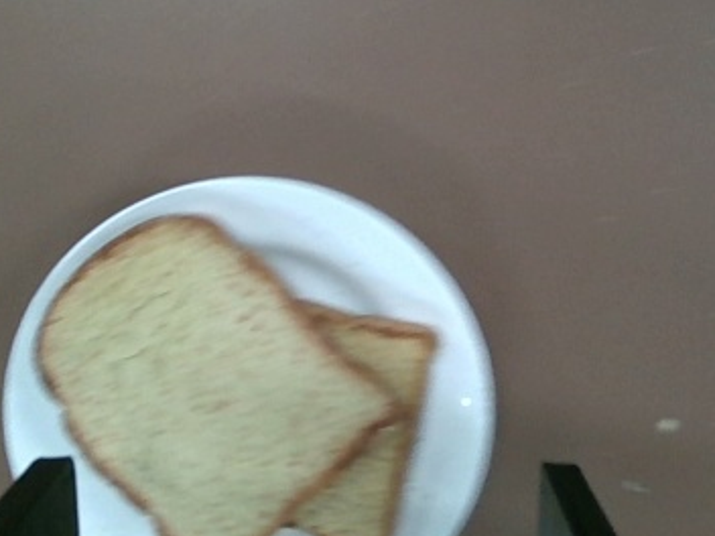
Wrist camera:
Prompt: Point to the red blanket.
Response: Not found

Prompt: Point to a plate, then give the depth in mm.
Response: [447, 315], 369 millimeters

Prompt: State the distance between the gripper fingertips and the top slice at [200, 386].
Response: 188 millimeters

